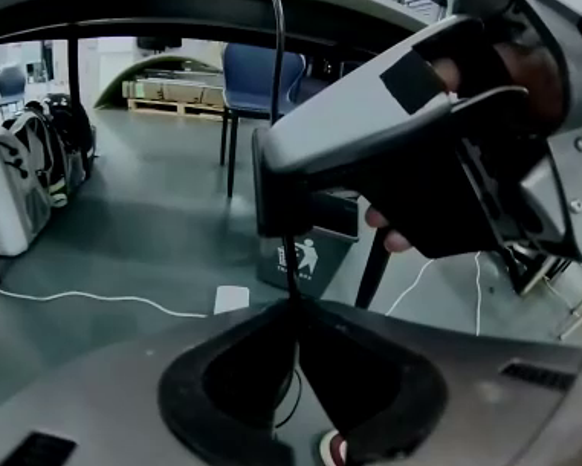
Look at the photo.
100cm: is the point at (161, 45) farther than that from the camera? yes
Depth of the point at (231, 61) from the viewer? 94.2cm
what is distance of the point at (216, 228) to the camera 88.6cm
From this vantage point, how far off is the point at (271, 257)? 65.4cm
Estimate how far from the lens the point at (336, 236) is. 54.2cm
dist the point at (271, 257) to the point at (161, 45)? 308.2cm
